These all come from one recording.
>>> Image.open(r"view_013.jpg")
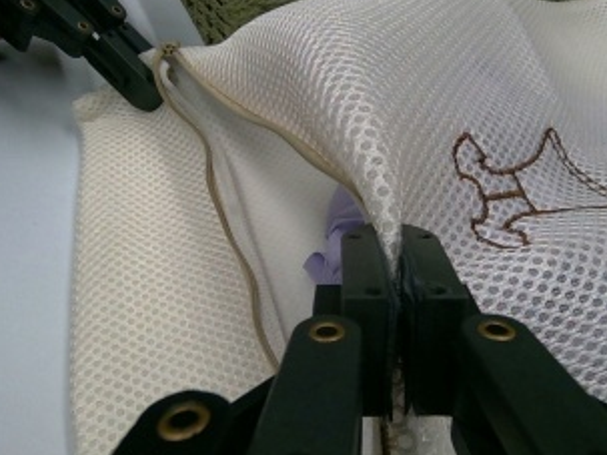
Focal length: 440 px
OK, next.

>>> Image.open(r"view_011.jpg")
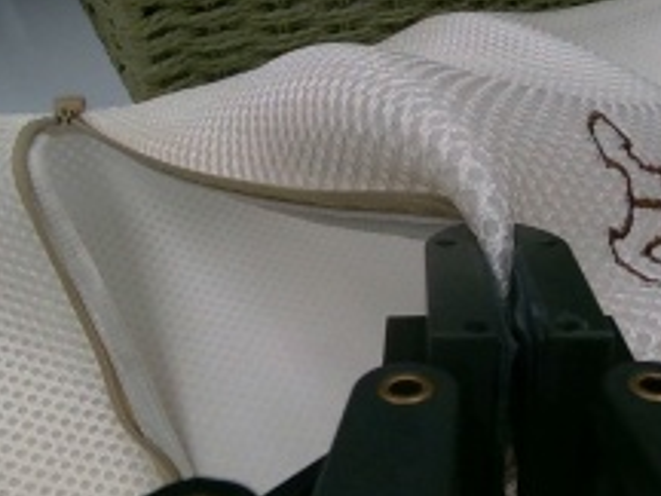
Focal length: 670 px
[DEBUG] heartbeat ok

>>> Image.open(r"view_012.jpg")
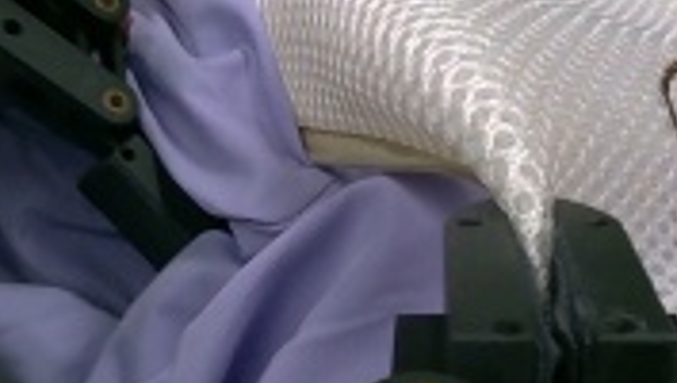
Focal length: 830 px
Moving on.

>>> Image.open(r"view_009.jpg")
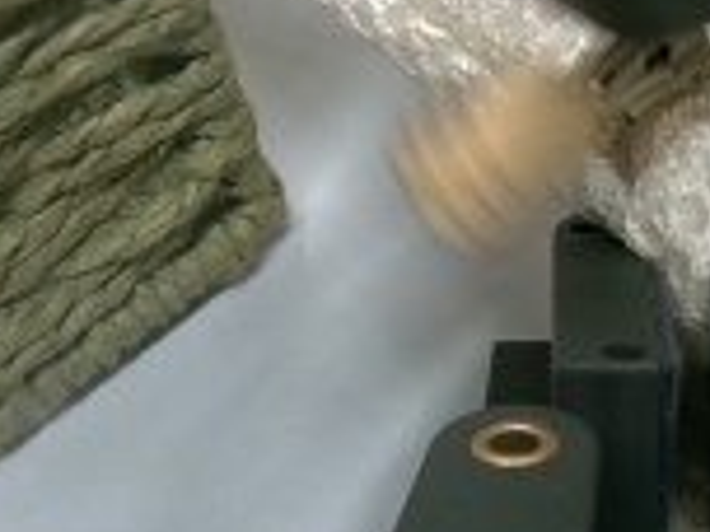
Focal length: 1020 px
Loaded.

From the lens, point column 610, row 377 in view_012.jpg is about 7 centimetres away.
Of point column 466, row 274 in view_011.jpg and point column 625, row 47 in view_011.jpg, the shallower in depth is point column 466, row 274 in view_011.jpg.
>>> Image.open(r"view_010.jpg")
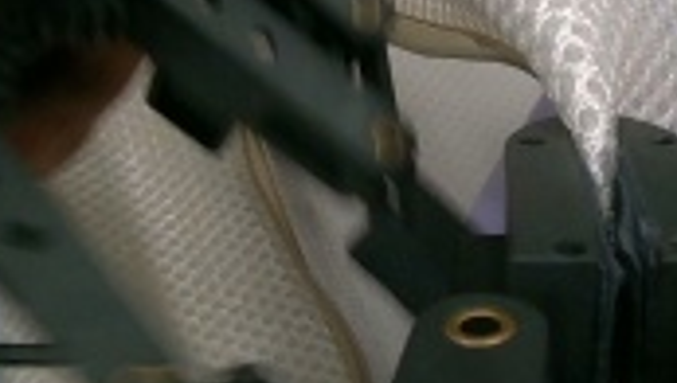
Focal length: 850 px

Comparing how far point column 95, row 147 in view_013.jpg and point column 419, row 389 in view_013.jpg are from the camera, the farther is point column 95, row 147 in view_013.jpg.
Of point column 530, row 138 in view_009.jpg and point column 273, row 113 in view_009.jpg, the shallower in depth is point column 530, row 138 in view_009.jpg.
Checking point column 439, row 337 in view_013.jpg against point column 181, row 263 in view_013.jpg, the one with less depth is point column 439, row 337 in view_013.jpg.
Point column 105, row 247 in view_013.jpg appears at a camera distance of 21 centimetres.
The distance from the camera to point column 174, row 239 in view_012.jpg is 19 centimetres.
